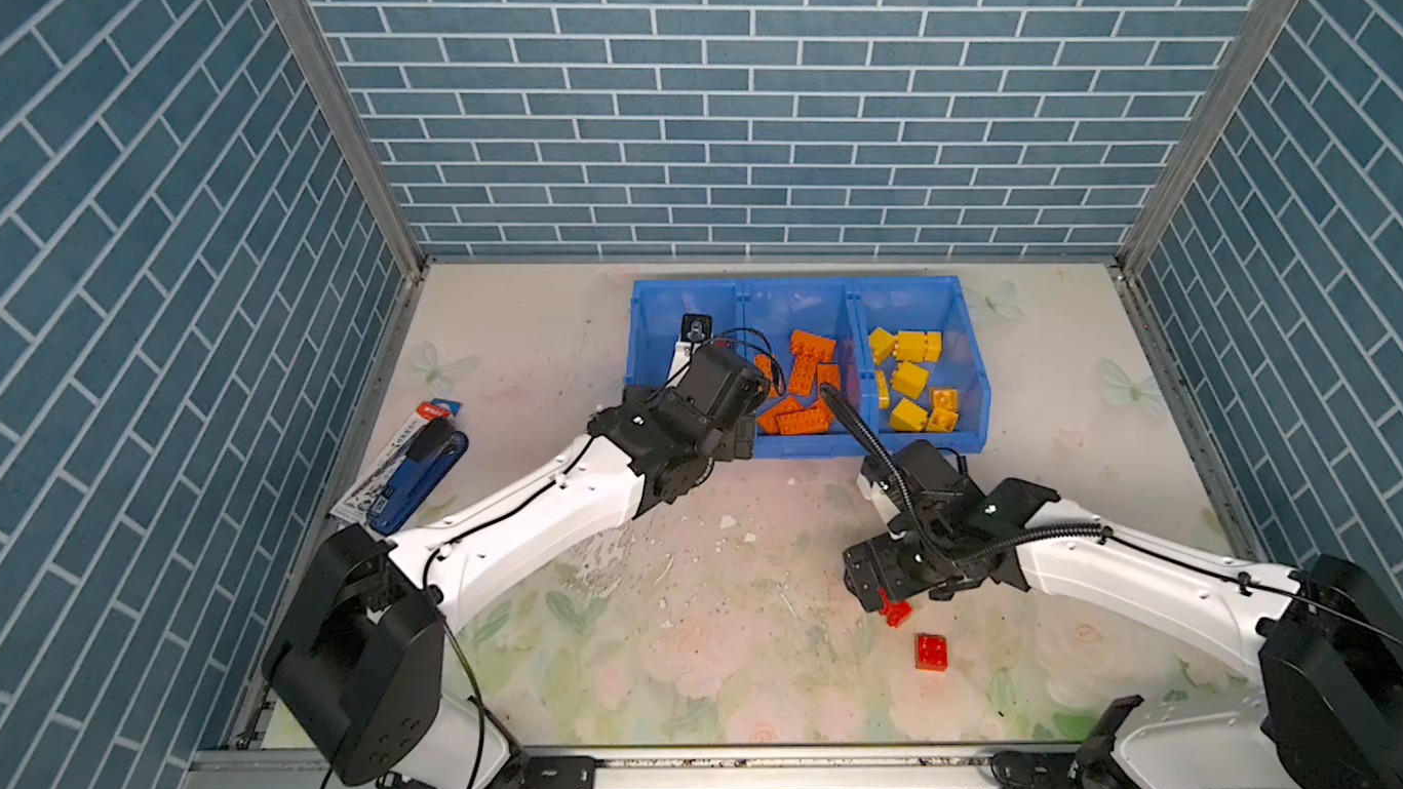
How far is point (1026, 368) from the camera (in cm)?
112.6
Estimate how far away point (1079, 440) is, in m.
1.04
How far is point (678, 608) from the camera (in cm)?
88.4
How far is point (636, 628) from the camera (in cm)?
86.9
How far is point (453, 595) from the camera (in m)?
0.45
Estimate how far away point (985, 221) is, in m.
1.23
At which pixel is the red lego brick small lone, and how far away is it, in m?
(932, 653), 0.832 m
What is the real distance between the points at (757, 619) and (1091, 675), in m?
0.38
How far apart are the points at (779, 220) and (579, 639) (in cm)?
68.7
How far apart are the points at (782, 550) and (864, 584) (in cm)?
17.5
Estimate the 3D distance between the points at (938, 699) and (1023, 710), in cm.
9.1
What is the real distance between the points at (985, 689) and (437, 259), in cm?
104.1
